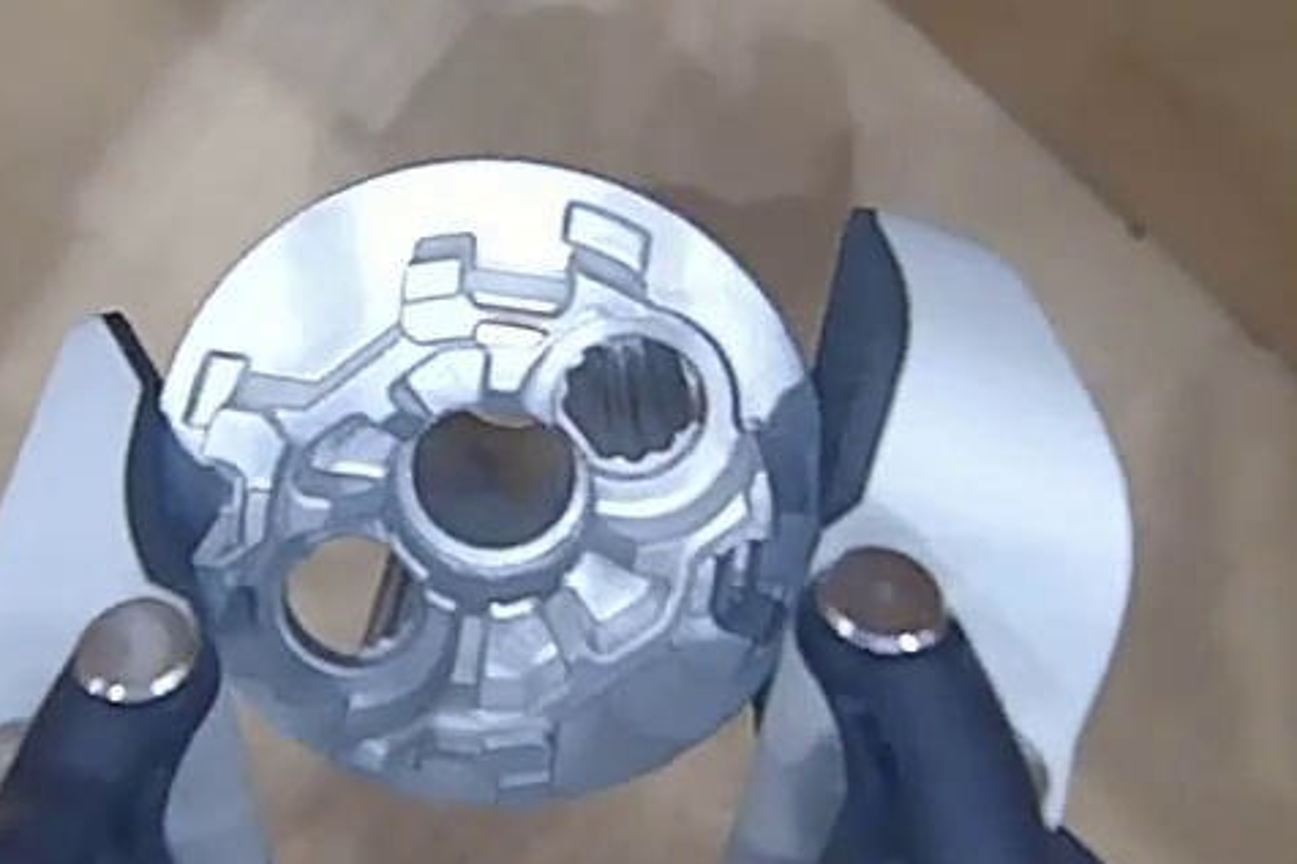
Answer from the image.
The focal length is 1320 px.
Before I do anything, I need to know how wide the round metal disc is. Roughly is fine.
roughly 5 centimeters
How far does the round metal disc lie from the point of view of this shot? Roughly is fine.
roughly 10 centimeters
